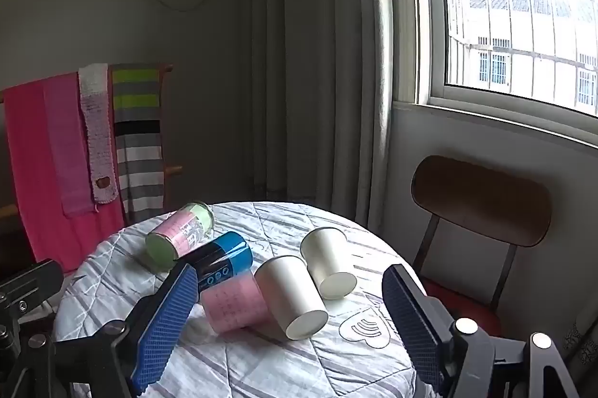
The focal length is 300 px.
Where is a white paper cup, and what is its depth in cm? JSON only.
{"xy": [294, 303], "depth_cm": 29.8}
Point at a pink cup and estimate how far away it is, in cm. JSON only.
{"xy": [233, 303], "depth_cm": 30.4}
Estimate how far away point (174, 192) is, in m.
1.464
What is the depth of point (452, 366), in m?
0.061
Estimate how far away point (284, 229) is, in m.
0.560
